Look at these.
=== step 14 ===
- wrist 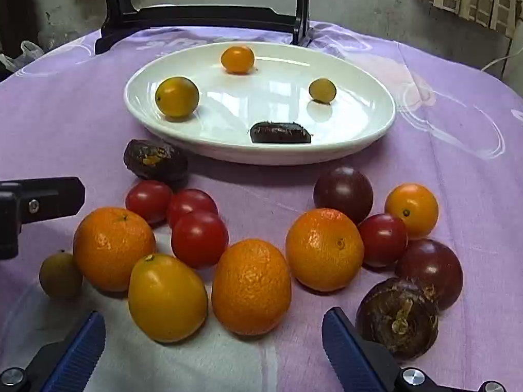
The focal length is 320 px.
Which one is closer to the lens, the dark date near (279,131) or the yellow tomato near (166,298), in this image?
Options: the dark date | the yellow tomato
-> the yellow tomato
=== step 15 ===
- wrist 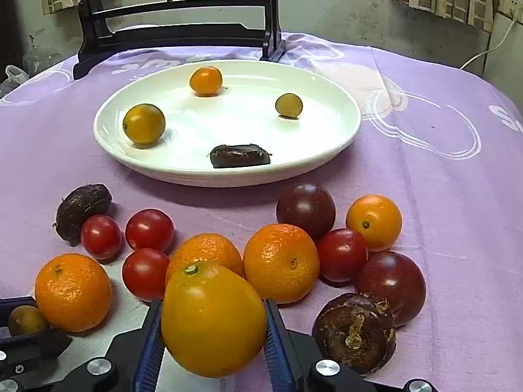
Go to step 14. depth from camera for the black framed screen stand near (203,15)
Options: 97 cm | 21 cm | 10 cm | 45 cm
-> 45 cm
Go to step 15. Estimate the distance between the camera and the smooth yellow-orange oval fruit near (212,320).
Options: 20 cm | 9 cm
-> 9 cm
